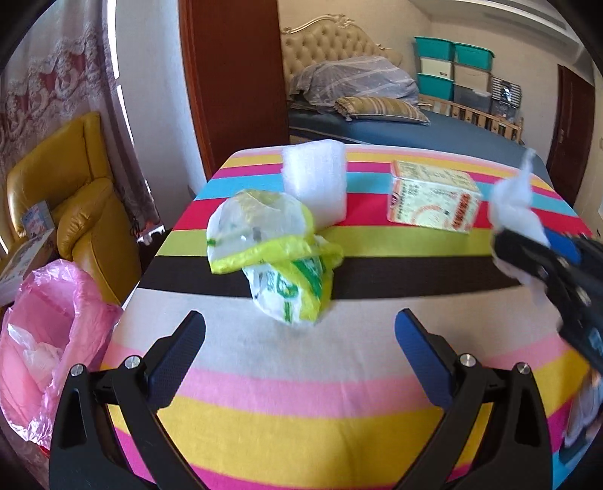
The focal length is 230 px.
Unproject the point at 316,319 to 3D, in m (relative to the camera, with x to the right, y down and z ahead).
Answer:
(0.011, 0.049, 0.155)

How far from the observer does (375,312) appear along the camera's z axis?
15.4 centimetres

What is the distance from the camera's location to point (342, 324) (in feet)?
0.494

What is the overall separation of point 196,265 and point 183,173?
1279 mm

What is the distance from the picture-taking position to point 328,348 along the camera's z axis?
13.8 centimetres

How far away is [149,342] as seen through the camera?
5.62 inches

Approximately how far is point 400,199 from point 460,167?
25.6cm

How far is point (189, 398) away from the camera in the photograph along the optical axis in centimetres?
11.3

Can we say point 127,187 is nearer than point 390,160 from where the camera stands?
No

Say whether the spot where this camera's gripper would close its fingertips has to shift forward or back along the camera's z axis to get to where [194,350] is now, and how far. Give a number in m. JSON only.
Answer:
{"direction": "back", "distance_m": 0.039}

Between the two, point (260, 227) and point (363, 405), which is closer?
point (363, 405)

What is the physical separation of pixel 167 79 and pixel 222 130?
67.2 cm

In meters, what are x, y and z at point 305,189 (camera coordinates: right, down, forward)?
(0.004, -0.049, 0.188)

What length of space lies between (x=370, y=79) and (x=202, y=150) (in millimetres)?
1578

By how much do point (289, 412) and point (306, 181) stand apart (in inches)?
6.55

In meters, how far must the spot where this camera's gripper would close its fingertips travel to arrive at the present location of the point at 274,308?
0.033

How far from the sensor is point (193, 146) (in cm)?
71.3

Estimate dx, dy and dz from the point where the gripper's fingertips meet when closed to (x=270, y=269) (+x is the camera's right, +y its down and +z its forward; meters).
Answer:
(-0.019, -0.022, 0.015)

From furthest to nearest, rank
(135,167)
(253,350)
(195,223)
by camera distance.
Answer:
(135,167)
(195,223)
(253,350)

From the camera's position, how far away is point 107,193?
757mm

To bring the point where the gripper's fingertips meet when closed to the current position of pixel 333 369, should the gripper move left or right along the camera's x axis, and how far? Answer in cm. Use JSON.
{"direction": "right", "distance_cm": 2.0}

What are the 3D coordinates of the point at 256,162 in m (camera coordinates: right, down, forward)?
(-0.076, -0.147, 0.376)

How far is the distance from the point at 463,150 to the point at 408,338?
1136 millimetres

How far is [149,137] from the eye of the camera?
3.319 ft

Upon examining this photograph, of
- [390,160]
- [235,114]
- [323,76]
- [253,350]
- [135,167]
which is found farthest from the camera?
[323,76]

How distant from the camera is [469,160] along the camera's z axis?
0.369m

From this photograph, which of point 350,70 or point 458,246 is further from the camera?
point 350,70
